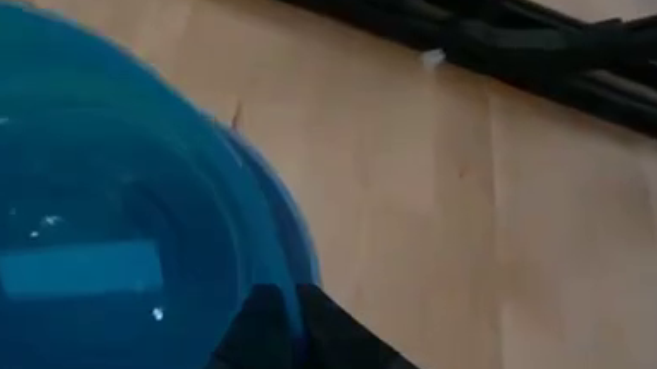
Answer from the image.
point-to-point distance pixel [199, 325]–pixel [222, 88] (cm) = 20.3
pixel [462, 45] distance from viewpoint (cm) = 39.2
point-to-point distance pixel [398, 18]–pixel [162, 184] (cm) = 28.0
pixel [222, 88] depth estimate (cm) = 31.4
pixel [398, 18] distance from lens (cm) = 37.7
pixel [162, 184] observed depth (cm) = 13.3
